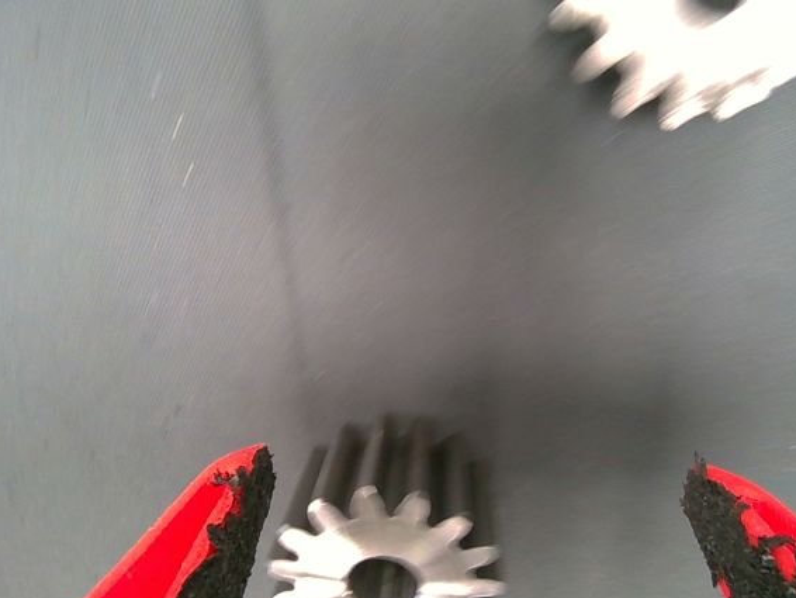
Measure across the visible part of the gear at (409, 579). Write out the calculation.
Real size ~ 4.9 cm
Edge pixels: (272, 562), (502, 591)
Size in the image = sqrt((502 - 272)**2 + (591 - 562)**2) = 232 px
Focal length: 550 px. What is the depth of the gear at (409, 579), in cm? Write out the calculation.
Depth = focal length * real size / size in the image = 550 * 4.9 / 232 = 11.6 cm
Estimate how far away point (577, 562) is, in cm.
15.2
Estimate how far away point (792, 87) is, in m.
0.101
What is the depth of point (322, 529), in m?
0.109
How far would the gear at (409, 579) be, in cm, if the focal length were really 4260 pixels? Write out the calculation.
Depth = focal length * real size / size in the image = 4260 * 4.9 / 232 = 90.0 cm
